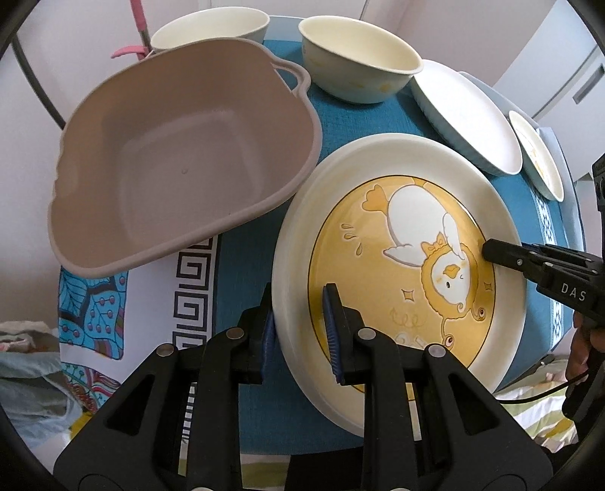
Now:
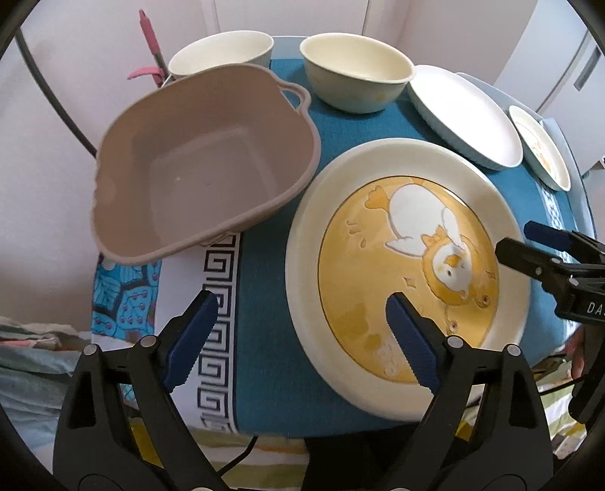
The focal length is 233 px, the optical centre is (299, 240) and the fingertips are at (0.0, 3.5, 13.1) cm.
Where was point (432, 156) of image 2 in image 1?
[436, 155]
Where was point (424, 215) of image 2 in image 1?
[424, 220]
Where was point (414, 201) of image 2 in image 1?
[415, 204]
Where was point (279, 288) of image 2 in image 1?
[262, 299]
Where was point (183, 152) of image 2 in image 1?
[159, 135]
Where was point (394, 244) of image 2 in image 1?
[393, 252]
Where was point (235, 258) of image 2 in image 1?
[211, 262]
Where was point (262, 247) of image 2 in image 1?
[243, 251]
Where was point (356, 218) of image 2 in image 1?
[352, 222]
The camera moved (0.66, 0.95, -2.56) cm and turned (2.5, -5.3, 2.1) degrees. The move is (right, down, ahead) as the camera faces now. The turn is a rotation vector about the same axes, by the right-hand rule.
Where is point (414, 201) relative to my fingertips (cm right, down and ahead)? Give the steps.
In image 1: (415, 204)
Lens distortion: large, but it has little effect on this depth
With the camera's turn undone = (415, 204) rotated by (-2.5, 5.3, -2.1) degrees = (441, 208)
Parallax in x = 441 - 414 = 27 px
Pixels from centre = 441 - 299 = 142 px
Depth = (focal length * move right - pixels from centre * move ahead) / parallax = (233 * 0.66 - 142 * (-2.56)) / 27 = (153.78 - (-363.52)) / 27 = 517.3 / 27 = 19.2 cm
Right of the camera: about 10.5 cm
Down from the camera: about -3.6 cm
From the fingertips = (right, down, depth) - fingertips = (10.5, -3.6, 19.2) - (0.0, 3.5, 13.1) = (10.5, -7.1, 6.1) cm
Between the fingers? no
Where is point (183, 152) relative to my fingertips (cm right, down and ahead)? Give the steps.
In image 1: (159, 135)
Lens distortion: too large to triangulate
Depth: about 20.1 cm
Right of the camera: about -11.6 cm
Down from the camera: about -8.9 cm
From the fingertips = (right, down, depth) - fingertips = (-11.6, -8.9, 20.1) - (0.0, 3.5, 13.1) = (-11.6, -12.4, 7.0) cm
Between the fingers? no
